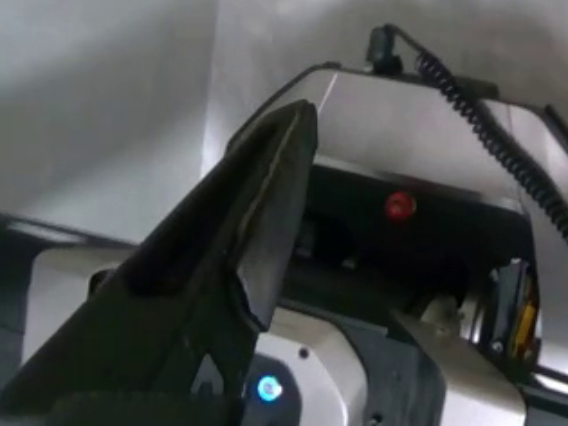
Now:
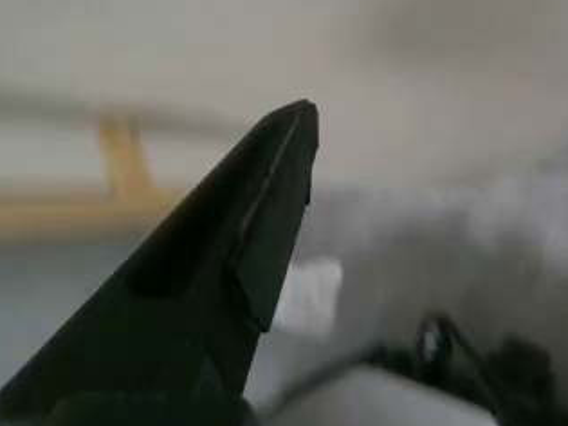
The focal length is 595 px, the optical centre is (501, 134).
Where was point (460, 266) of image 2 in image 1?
hidden
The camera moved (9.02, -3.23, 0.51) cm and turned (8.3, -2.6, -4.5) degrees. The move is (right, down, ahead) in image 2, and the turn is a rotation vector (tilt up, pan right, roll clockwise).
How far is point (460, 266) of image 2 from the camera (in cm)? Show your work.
Match in image 1: hidden, so can't triangulate
Estimated depth ≈ 78.0 cm
